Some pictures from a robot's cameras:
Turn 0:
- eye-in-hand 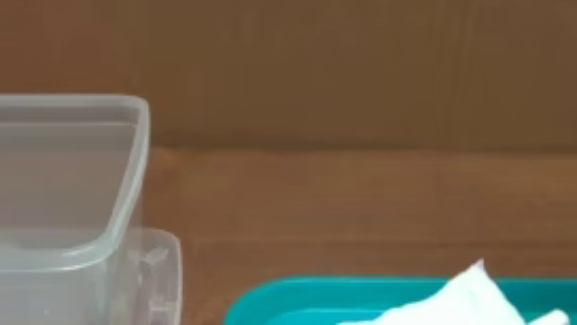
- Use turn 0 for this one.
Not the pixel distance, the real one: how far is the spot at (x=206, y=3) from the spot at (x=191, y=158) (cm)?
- About 12.7 cm
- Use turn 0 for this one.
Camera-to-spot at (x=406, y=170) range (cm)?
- About 58.3 cm
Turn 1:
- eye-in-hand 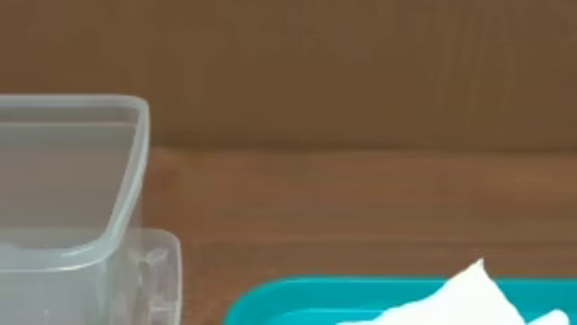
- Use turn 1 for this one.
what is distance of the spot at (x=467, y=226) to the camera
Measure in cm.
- About 49.7 cm
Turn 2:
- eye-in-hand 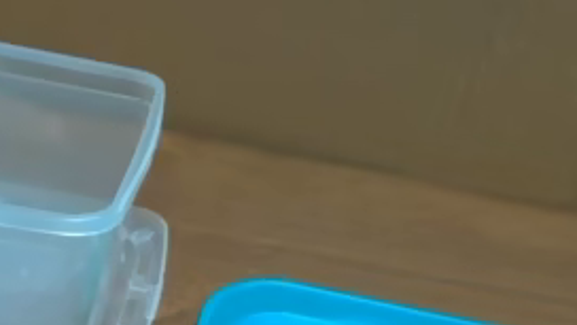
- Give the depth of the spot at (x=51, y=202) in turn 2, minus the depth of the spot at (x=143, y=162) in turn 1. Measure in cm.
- 10.6 cm
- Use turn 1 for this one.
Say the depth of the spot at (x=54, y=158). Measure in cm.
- About 40.3 cm
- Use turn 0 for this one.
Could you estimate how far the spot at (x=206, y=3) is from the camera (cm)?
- About 56.8 cm
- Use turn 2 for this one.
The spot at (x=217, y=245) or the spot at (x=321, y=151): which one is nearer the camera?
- The spot at (x=217, y=245)
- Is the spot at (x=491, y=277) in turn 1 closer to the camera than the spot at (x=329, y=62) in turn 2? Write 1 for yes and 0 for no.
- 1
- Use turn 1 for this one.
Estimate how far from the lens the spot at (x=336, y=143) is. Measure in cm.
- About 62.3 cm
